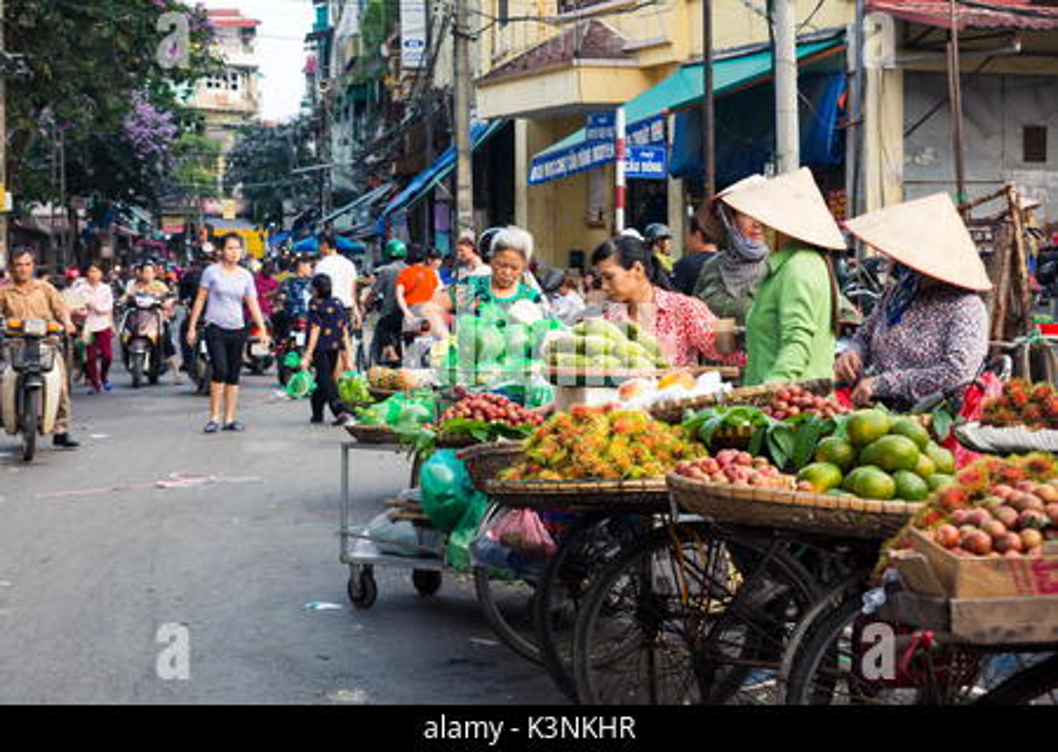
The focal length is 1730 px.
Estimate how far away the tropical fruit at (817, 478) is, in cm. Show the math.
Edges: (797, 475), (843, 475)
True span ≈ 13.5 cm
Span in pixels = 843 - 797 = 46 px
Distance = focal length * true span / span in pixels = 1730 * 13.5 / 46 = 507.7 cm
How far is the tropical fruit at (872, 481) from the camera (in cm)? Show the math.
Edges: (848, 482), (895, 482)
True span ≈ 13.5 cm
Span in pixels = 895 - 848 = 47 px
Distance = focal length * true span / span in pixels = 1730 * 13.5 / 47 = 496.9 cm
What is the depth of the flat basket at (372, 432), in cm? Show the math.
Edges: (345, 430), (399, 438)
True span ≈ 26.8 cm
Span in pixels = sqrt((399 - 345)^2 + (438 - 430)^2) = 55 px
Distance = focal length * true span / span in pixels = 1730 * 26.8 / 55 = 843.0 cm
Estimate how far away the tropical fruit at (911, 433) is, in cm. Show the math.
Edges: (892, 422), (931, 442)
True span ≈ 12.9 cm
Span in pixels = sqrt((931 - 892)^2 + (442 - 422)^2) = 44 px
Distance = focal length * true span / span in pixels = 1730 * 12.9 / 44 = 507.2 cm
